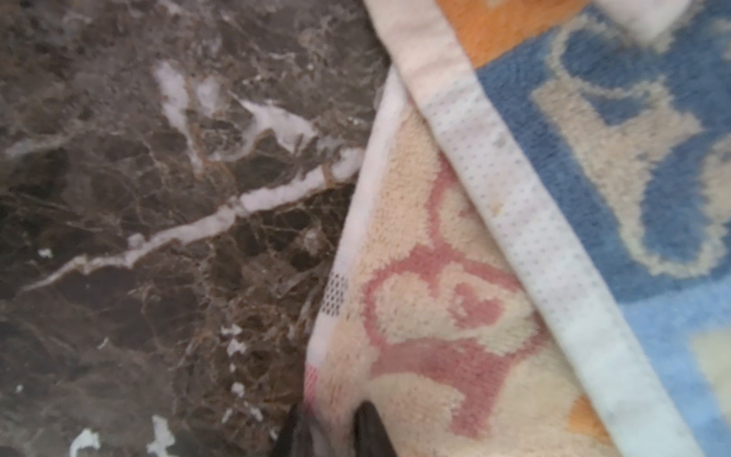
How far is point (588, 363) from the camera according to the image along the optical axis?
0.085 m

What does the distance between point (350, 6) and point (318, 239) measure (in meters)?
0.055

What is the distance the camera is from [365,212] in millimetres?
86

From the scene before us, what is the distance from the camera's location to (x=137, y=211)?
0.274ft

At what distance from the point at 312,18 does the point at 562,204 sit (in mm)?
73

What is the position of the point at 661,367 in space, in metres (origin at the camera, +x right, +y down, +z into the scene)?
(0.068, 0.030, 0.084)

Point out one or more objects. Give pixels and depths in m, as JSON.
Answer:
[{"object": "cream towel", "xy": [458, 348], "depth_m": 0.090}]

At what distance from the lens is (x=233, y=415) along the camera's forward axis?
0.092 metres

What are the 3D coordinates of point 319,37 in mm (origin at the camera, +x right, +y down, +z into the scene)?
(-12, -45, 82)

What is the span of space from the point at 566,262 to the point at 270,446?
9.3 cm

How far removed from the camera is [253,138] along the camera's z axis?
84mm

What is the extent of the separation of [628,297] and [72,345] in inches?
5.75

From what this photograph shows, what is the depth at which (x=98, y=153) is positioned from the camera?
0.081m

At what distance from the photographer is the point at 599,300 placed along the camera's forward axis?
8.3 centimetres

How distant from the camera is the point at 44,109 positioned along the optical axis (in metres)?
0.078
